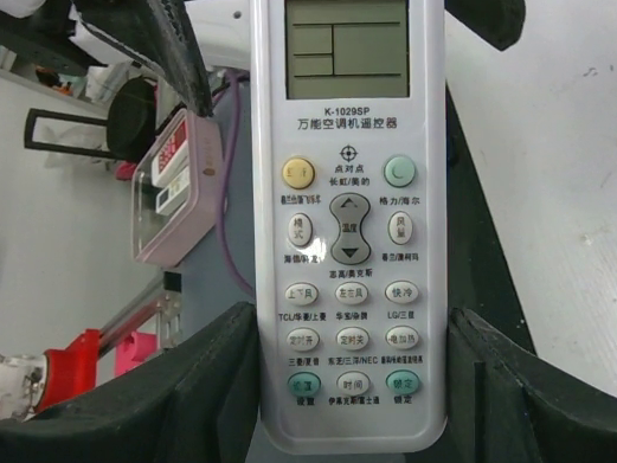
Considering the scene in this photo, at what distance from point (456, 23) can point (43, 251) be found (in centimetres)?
242.2

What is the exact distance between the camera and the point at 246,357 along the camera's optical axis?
0.412 feet

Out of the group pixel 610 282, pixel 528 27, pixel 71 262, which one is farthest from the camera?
pixel 71 262

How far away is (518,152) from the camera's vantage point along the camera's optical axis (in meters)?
0.389

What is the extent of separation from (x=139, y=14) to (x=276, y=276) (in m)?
0.092

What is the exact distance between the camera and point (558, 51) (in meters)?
0.381

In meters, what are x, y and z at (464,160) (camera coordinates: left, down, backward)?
(-0.133, -0.060, -0.429)

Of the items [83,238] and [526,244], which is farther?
[83,238]

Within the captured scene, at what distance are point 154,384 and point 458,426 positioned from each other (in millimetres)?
71

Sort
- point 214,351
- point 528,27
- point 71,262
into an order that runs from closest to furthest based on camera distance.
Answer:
1. point 214,351
2. point 528,27
3. point 71,262

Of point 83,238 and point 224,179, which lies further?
point 83,238

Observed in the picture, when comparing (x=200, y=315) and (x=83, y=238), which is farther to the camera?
(x=83, y=238)

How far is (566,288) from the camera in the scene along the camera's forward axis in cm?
33.0

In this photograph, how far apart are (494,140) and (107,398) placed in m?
0.389

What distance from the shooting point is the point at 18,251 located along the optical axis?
2418mm

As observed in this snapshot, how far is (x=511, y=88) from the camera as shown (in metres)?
0.409

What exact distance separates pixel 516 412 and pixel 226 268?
25.46 inches

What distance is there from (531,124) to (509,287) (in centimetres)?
12.8

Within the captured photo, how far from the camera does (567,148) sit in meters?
0.355

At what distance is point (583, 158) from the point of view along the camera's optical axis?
0.344 meters

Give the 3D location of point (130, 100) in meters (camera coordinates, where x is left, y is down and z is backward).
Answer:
(0.690, -0.515, -2.121)

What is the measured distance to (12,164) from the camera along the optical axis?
101.86 inches

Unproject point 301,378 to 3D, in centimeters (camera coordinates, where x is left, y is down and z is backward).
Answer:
(0.1, 3.7, -12.8)
